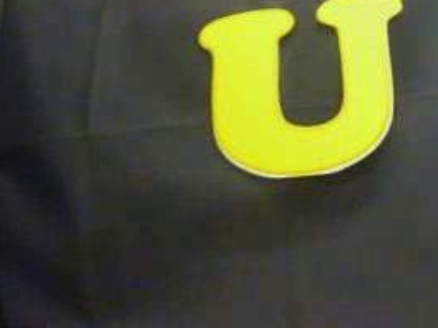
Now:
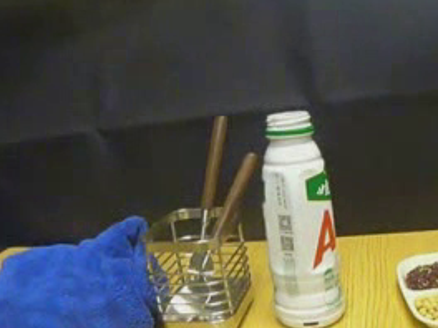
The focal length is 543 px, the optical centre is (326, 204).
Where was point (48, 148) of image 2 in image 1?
out of view
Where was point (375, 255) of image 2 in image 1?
out of view
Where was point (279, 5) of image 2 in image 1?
out of view
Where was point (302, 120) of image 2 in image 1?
out of view
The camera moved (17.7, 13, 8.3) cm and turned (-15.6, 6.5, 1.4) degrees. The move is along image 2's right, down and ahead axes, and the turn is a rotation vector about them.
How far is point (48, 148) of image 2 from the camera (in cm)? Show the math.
Same point in image 1: out of view, so can't triangulate
Depth ≈ 69.3 cm
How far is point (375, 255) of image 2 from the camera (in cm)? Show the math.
Same point in image 1: out of view, so can't triangulate
Depth ≈ 62.8 cm
